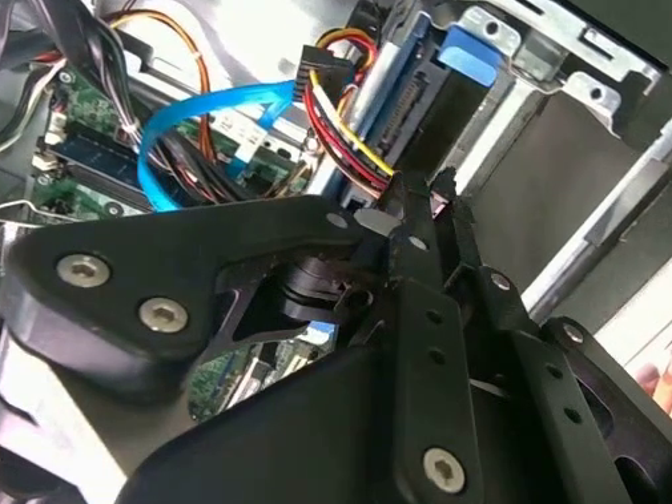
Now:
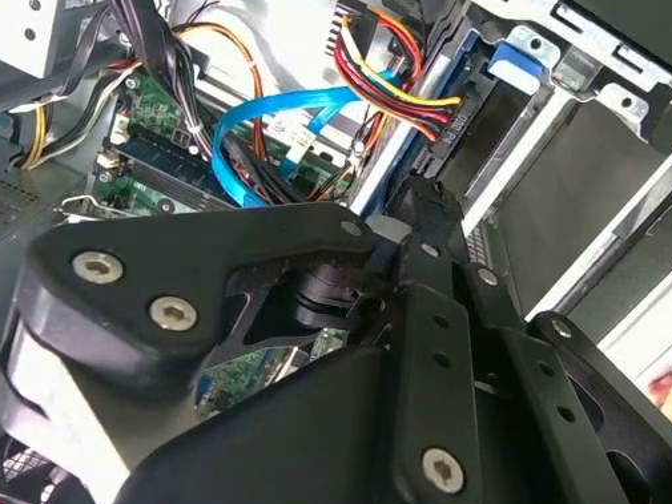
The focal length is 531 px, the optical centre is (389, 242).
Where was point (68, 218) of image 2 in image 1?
[4, 225]
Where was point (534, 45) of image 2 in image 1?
[490, 30]
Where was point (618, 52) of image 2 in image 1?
[584, 36]
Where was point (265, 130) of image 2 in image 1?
[214, 127]
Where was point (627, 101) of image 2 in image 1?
[596, 92]
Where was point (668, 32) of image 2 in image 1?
[641, 12]
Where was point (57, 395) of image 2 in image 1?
on the gripper
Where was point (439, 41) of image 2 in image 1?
[392, 28]
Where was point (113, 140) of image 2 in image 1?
[48, 140]
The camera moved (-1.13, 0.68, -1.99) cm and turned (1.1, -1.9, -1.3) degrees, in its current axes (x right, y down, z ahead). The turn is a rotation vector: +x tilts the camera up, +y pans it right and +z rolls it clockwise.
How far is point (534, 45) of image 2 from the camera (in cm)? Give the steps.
Match in image 1: (490, 30)
Lens distortion: small
Corrected for the turn = (490, 30) rotated by (-1.1, 1.9, 1.3) degrees = (512, 43)
Disparity in x = 512 − 534 = -22 px
Pixels from centre = 512 − 389 = 123 px
Depth = (focal length × move right − pixels from centre × move ahead) / disparity = (531 × (-1.13) − 123 × (-1.99)) / (-22) = (-600.03 − (-244.77)) / (-22) = -355.26 / (-22) = 16.1 cm
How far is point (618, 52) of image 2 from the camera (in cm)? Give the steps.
Match in image 1: (584, 36)
Lens distortion: small
Corrected for the turn = (584, 36) rotated by (-1.1, 1.9, 1.3) degrees = (607, 50)
Disparity in x = 607 − 618 = -11 px
Pixels from centre = 607 − 389 = 218 px
Depth = (focal length × move right − pixels from centre × move ahead) / disparity = (531 × (-1.13) − 218 × (-1.99)) / (-11) = (-600.03 − (-433.82)) / (-11) = -166.21 / (-11) = 15.1 cm
